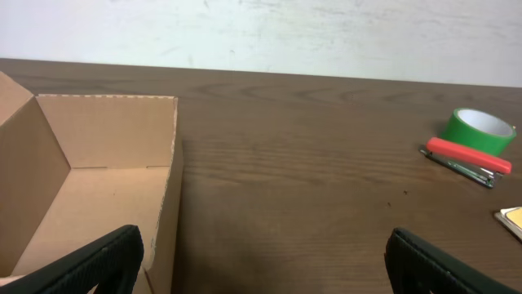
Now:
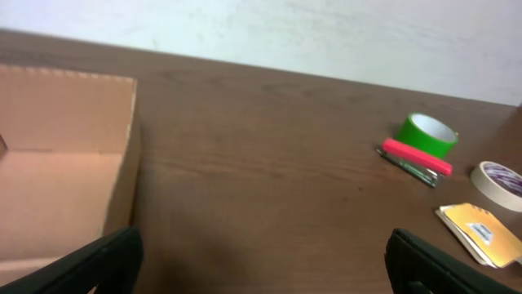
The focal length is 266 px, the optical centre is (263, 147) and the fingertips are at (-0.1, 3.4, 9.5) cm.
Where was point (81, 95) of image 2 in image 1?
[129, 116]
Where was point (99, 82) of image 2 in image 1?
[144, 102]
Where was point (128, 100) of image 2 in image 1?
[170, 117]
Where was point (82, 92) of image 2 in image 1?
[130, 113]
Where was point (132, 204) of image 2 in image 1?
[178, 215]
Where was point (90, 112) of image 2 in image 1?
[137, 130]
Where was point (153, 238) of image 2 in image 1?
[198, 247]
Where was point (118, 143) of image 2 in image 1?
[164, 157]
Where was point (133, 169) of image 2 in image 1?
[178, 182]
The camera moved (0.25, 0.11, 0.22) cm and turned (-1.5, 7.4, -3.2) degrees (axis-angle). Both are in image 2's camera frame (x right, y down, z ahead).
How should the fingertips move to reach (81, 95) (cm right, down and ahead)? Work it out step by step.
Same point in image 1: (129, 116)
Lens distortion: small
With the camera's turn undone = (129, 116) rotated by (1.5, -7.4, 3.2) degrees = (84, 97)
Disparity in x = 84 - 81 = 3 px, too small to triangulate
Depth by eye ~ 25.7 cm
Right of the camera ~ -17.9 cm
Down from the camera ~ -5.1 cm
From the fingertips = (right, down, depth) - fingertips = (-17.9, -5.1, 25.7) - (-0.1, 3.4, 9.5) = (-17.8, -8.5, 16.2) cm
Between the fingers? no
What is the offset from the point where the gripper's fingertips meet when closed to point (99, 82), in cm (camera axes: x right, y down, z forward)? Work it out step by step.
Same point in image 1: (144, 102)
Lens distortion: small
With the camera's turn undone = (144, 102) rotated by (1.5, -7.4, 3.2) degrees = (102, 83)
Disparity in x = 102 - 99 = 3 px, too small to triangulate
Depth by eye ~ 25.1 cm
Right of the camera ~ -15.7 cm
Down from the camera ~ -6.3 cm
From the fingertips = (right, down, depth) - fingertips = (-15.7, -6.3, 25.1) - (-0.1, 3.4, 9.5) = (-15.6, -9.7, 15.6) cm
Between the fingers? no
